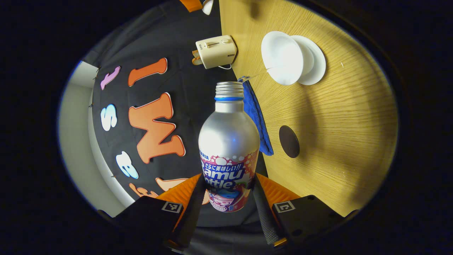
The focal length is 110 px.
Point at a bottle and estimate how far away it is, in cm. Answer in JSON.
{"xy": [228, 138], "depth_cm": 8.7}
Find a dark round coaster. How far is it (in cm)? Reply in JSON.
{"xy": [288, 138], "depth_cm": 26.6}
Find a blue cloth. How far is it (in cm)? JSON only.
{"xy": [252, 109], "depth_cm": 38.9}
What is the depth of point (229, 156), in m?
0.086
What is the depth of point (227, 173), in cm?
9.1
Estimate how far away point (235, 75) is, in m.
0.544
